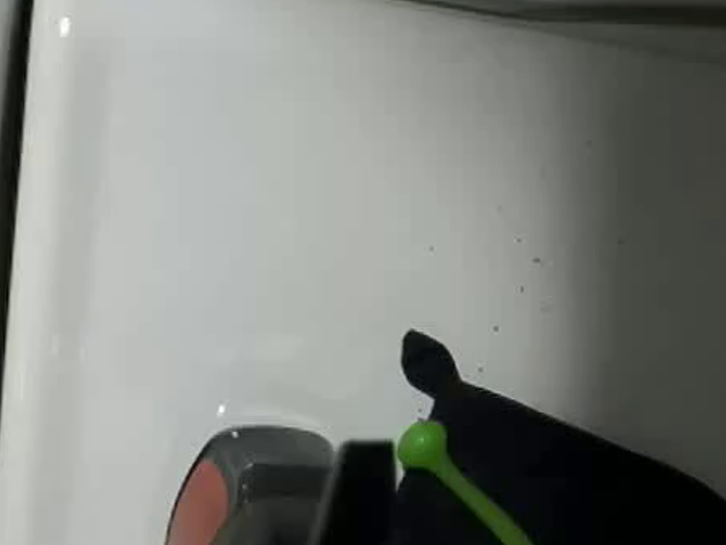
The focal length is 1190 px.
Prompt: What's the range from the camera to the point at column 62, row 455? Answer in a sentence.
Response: The camera sees the point at column 62, row 455 at a depth of 42.8 centimetres.

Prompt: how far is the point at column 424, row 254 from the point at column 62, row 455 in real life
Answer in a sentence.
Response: As the crow flies, the point at column 62, row 455 to the point at column 424, row 254 is 14.7 centimetres.

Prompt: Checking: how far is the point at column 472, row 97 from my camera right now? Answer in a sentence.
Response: The point at column 472, row 97 is at a depth of 44.3 centimetres.

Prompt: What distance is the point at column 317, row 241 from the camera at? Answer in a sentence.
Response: The distance between the lens and the point at column 317, row 241 is 43.6 centimetres.

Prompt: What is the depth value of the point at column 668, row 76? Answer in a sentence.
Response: The camera is separated from the point at column 668, row 76 by 46.0 centimetres.

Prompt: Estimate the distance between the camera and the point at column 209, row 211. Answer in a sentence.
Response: Looking through the camera, the point at column 209, row 211 is about 42.7 centimetres away.

